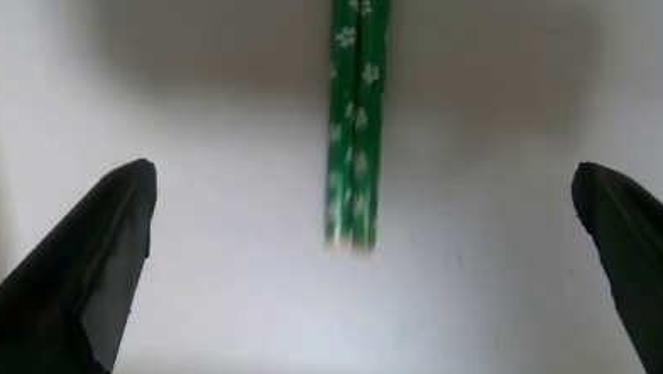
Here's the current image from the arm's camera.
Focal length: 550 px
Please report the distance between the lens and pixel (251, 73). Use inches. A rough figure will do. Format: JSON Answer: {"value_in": 6}
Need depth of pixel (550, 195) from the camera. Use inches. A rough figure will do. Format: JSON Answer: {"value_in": 6}
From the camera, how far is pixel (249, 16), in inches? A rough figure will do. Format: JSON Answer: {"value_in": 6}
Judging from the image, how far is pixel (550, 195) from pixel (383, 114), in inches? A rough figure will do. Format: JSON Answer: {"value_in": 2}
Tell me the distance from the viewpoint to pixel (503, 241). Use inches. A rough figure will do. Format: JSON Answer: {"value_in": 6}
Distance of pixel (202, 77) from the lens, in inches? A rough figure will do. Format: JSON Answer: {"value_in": 6}
